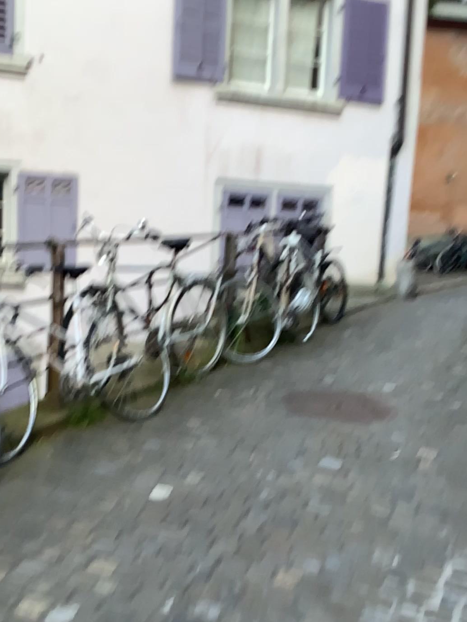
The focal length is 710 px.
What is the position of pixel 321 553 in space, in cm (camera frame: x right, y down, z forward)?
(32, 89, 260)

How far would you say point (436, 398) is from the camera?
4.57 metres

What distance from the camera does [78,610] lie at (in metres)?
2.15

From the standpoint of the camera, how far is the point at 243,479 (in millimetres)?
3212

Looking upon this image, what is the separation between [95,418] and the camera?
3.90 metres

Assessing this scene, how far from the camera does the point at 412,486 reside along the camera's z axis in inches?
128

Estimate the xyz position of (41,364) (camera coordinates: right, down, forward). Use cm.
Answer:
(-100, 28, 366)

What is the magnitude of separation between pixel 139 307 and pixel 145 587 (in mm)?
2163

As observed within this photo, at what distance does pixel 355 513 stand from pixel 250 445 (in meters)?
0.82

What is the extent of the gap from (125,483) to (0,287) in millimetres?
1095

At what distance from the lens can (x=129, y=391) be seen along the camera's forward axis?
14.3 ft

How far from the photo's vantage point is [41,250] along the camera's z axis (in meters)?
3.90

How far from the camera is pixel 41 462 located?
3247 mm

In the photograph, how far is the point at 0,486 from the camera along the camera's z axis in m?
2.97

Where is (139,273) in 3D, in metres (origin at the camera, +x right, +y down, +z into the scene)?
(-0.58, -0.23, 4.36)
